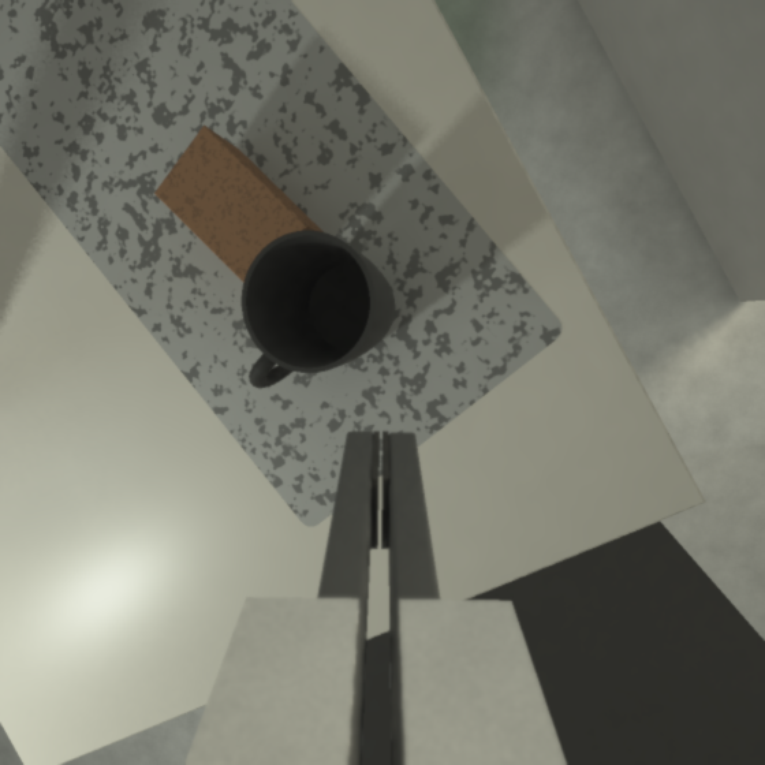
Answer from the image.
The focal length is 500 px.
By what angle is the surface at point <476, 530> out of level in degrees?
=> About 0°
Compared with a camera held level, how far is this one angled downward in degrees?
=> About 76°
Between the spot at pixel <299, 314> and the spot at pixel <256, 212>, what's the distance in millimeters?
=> About 73 millimetres
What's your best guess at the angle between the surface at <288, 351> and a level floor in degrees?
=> About 88°
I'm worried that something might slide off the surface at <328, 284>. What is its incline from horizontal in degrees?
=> About 0°
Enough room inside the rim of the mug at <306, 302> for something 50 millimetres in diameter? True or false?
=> True
